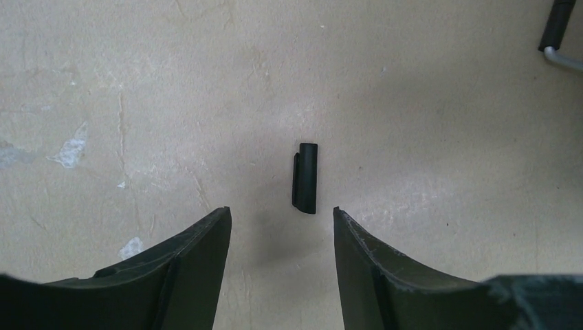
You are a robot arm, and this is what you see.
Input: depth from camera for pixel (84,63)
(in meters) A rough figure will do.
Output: Around 0.17 m.
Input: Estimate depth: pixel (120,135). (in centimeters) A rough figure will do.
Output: Around 17 cm.
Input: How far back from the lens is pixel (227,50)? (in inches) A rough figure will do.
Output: Around 7 in.
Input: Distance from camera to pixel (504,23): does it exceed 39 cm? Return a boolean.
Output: False
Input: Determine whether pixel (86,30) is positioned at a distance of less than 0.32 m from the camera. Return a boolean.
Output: True
